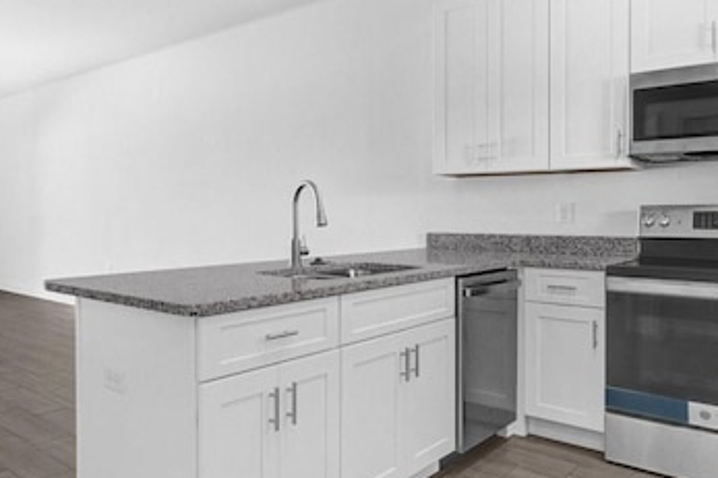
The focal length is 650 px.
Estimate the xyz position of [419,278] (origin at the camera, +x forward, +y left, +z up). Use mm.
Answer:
(2665, -222, -153)

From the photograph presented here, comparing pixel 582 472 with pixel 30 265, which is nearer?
pixel 582 472

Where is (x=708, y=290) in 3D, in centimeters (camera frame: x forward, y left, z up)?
(295, -140, -20)

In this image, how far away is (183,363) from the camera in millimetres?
1737

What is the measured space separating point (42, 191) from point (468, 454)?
6.38 metres

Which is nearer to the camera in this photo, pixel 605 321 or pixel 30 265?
pixel 605 321

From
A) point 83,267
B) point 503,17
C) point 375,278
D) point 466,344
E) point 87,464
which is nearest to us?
point 87,464

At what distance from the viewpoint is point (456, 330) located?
9.86 ft

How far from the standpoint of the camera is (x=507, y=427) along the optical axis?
3.55m

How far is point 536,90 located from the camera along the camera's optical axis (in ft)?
11.7

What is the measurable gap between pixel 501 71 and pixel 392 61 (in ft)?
3.45

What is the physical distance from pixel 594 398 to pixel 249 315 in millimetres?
2065

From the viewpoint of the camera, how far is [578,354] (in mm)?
3348

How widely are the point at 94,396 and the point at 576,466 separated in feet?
7.30

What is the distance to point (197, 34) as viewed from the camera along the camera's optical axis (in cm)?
557

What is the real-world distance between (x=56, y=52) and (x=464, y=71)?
14.1 feet

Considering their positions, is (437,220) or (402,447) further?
(437,220)

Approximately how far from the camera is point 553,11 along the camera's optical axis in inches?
137

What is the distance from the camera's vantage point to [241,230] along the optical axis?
5.45m

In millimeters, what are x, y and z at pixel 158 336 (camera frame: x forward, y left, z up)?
(1792, 575, -278)

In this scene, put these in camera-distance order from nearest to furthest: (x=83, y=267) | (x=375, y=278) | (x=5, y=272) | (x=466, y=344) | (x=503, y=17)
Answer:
(x=375, y=278) → (x=466, y=344) → (x=503, y=17) → (x=83, y=267) → (x=5, y=272)

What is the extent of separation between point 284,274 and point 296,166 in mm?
2629

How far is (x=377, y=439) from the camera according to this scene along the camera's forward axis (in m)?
2.48
